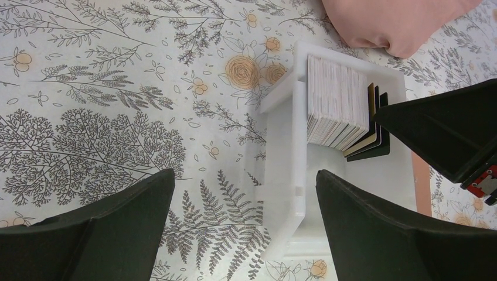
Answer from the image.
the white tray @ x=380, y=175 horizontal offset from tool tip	Right: 5.5 inches
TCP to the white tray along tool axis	2.4 inches
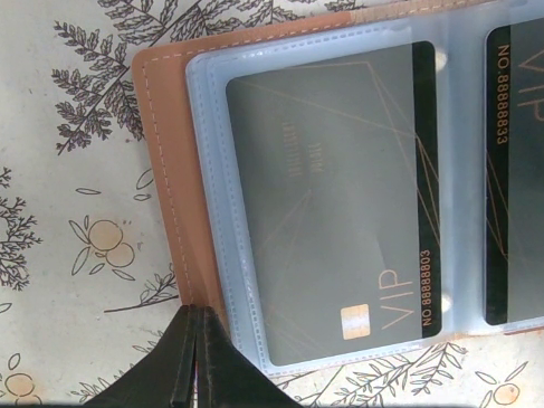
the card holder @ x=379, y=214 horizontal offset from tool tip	Right: 2.0 inches
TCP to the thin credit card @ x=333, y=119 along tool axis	1.0 inches
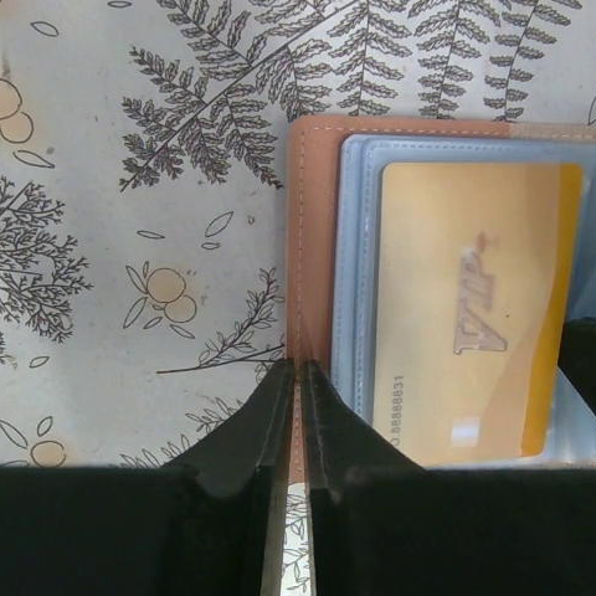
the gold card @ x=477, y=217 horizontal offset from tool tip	Right: 1.8 inches
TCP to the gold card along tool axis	0.9 inches
